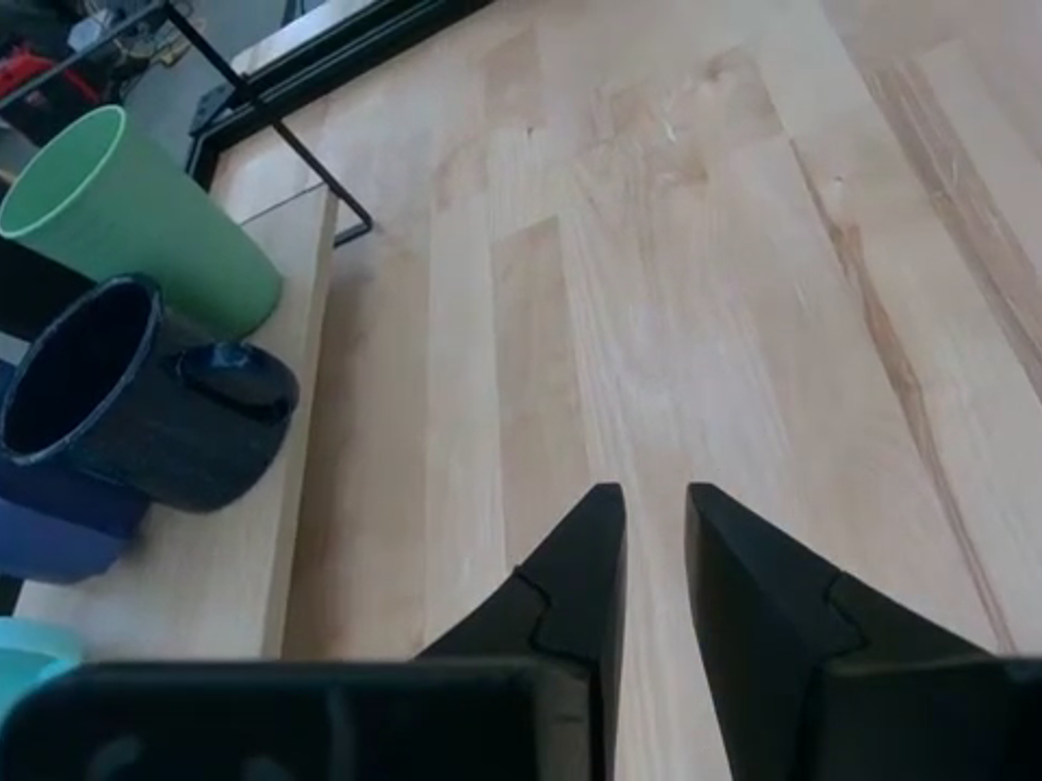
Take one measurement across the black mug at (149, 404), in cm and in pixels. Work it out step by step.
Actual span: about 12.5 cm
Opposite edges: (30, 345), (267, 463)
Apparent span = sqrt((267 - 30)^2 + (463 - 345)^2) = 265 px
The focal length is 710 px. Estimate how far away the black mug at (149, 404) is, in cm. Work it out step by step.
Depth = focal length * actual span / apparent span = 710 * 12.5 / 265 = 33.5 cm
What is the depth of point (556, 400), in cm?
36.5
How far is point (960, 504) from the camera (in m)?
0.260
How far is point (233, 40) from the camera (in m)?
3.244
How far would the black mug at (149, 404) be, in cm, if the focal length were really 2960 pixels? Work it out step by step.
Depth = focal length * actual span / apparent span = 2960 * 12.5 / 265 = 139.6 cm
